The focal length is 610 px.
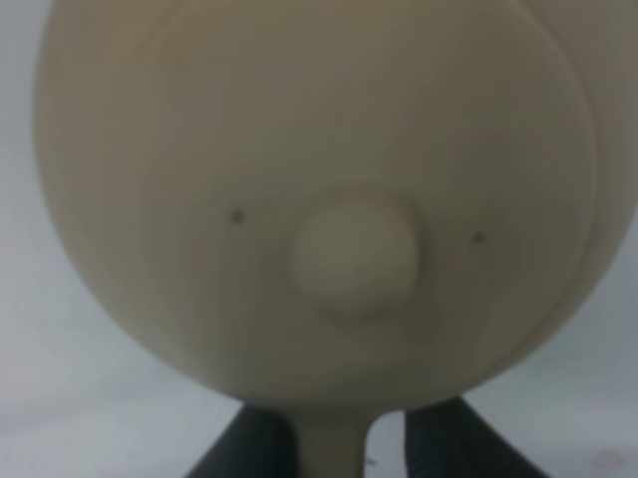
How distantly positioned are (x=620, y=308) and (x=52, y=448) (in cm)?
16.5

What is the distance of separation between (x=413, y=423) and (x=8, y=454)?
0.460 feet

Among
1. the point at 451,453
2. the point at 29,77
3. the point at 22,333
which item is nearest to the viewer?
the point at 451,453

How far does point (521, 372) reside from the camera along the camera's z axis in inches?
6.58

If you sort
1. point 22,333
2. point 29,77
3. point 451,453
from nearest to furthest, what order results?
point 451,453 < point 29,77 < point 22,333

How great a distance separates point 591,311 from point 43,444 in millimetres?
160

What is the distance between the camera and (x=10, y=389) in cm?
17.3

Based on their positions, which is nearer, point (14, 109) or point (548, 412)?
point (14, 109)

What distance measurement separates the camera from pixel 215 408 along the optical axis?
0.18 m

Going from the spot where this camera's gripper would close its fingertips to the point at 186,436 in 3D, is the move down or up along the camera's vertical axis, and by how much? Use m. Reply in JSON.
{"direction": "down", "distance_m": 0.029}

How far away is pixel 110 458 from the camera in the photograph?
18.6 cm

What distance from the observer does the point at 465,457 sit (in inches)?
3.27

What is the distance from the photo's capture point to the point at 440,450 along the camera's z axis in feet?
0.29

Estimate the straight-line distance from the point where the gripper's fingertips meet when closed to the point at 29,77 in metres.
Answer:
0.09

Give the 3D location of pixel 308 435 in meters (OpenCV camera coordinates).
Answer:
(-0.002, 0.030, 0.093)

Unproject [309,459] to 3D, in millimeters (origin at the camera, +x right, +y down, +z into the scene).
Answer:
(-2, 33, 93)

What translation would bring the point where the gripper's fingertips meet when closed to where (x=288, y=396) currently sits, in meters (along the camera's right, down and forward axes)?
(-0.007, -0.007, -0.030)

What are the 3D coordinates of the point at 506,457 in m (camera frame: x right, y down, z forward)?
(0.025, 0.030, 0.083)

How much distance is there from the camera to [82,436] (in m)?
0.18

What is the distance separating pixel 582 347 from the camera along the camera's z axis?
0.16 m

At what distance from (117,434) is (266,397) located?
110 millimetres

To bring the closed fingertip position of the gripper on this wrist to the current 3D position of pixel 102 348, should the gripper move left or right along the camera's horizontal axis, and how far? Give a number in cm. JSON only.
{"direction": "left", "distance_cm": 6.2}

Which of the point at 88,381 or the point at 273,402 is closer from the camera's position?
the point at 273,402

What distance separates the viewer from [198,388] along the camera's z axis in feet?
0.57

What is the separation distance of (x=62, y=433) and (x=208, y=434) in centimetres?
4.3

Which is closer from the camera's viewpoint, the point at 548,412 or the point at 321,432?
the point at 321,432
